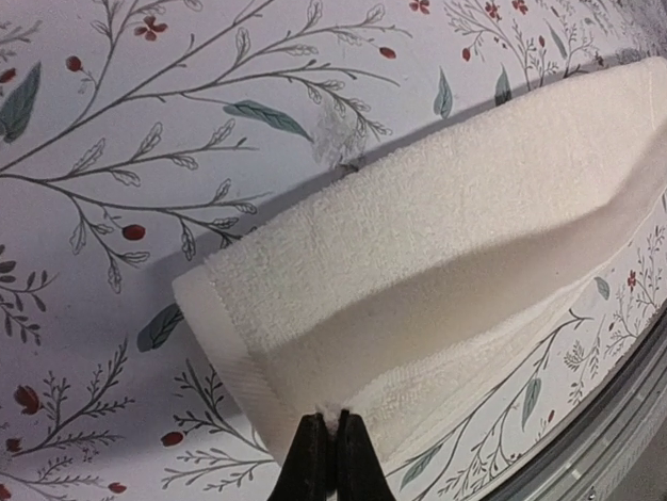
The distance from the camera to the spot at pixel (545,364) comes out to 18.4 cm.
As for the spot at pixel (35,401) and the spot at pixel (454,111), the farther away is the spot at pixel (454,111).
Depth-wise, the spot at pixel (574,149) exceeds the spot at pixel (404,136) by 3.8 cm.
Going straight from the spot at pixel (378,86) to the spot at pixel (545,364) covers 17.8 cm.
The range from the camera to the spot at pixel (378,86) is 14.3 cm.
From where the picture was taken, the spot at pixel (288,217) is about 13.1 cm away.
